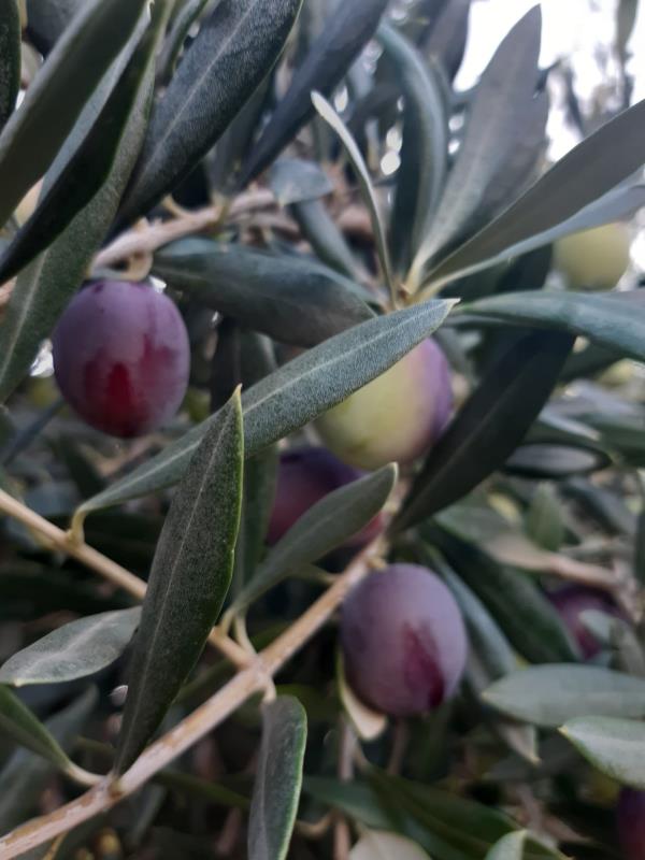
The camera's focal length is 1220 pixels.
Query: How far into the scene is the green leaf seen at column 186, row 579, counting from the camera?
[A] 14.2 cm
[B] 7.0 cm
Result: A
Query: Tell me how far into the scene the dark purple ripe fruit seen at column 122, row 357 sits, measured from the camera.
[A] 29.7 cm
[B] 18.6 cm
Result: B
Query: i need the depth for point column 195, row 104
[A] 50.1 cm
[B] 28.7 cm
[C] 16.4 cm
Result: C
Query: Let me know the depth of point column 172, row 674.
[A] 26.1 cm
[B] 14.7 cm
Result: B
Query: Less than 10 cm between the lens and point column 464, row 204?
[A] No
[B] Yes
Result: A
